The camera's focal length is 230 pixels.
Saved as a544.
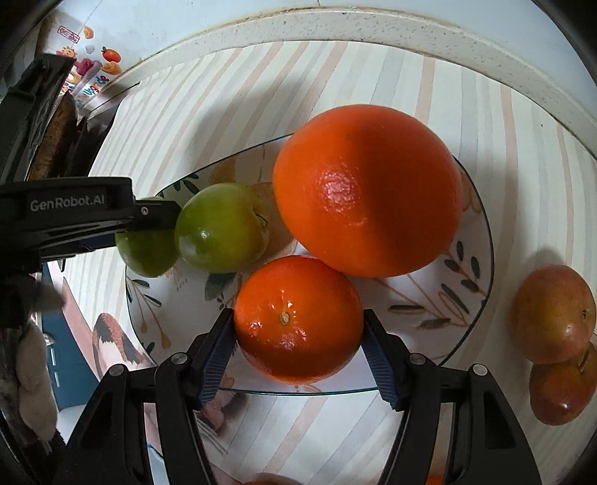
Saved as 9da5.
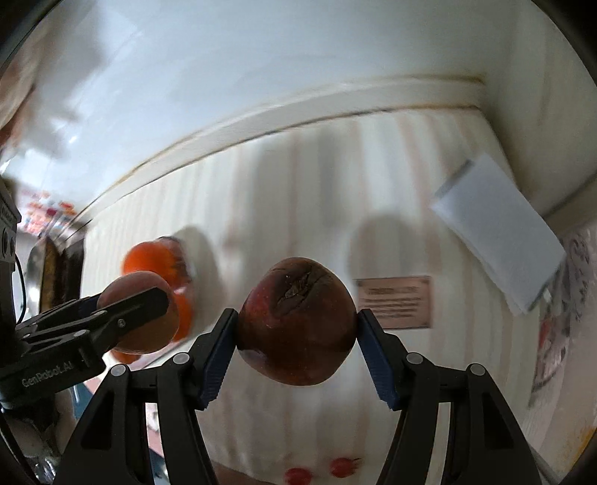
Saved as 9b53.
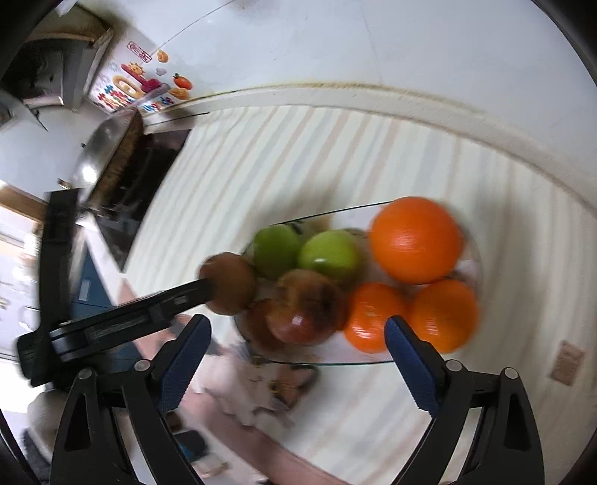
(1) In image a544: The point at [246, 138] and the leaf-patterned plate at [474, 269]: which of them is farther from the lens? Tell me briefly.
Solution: Looks like the point at [246, 138].
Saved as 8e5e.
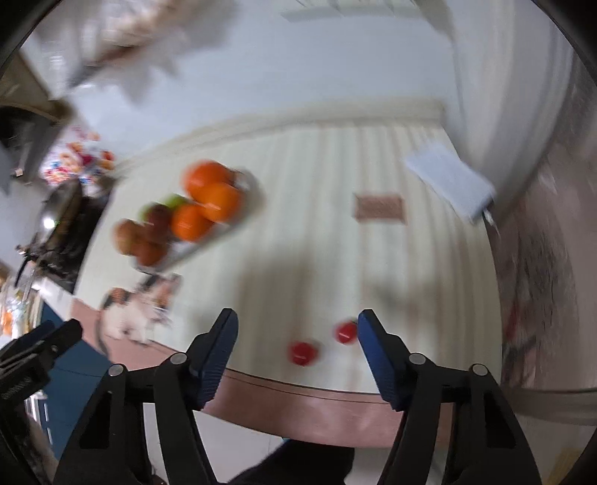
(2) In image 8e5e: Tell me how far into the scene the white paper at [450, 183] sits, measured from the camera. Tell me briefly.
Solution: Looks like 297 mm.
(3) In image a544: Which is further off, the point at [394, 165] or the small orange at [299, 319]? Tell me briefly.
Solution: The small orange at [299, 319] is deeper.
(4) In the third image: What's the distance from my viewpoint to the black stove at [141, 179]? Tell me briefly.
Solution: About 461 mm.
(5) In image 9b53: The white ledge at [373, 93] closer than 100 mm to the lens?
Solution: No.
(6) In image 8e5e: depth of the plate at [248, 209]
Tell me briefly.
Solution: The plate at [248, 209] sits about 385 mm away.
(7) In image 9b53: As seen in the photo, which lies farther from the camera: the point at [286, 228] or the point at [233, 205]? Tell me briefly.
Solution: It would be the point at [233, 205].
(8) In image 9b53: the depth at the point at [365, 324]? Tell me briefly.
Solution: The point at [365, 324] sits about 179 mm away.
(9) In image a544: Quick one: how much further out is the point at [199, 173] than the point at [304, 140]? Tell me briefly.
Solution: 78 mm, approximately.
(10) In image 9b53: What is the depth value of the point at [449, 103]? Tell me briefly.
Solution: Looks like 203 mm.
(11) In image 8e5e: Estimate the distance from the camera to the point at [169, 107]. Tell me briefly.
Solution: The camera is 430 mm from the point at [169, 107].
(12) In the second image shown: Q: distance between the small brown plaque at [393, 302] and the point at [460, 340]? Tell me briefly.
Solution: Roughly 80 mm.
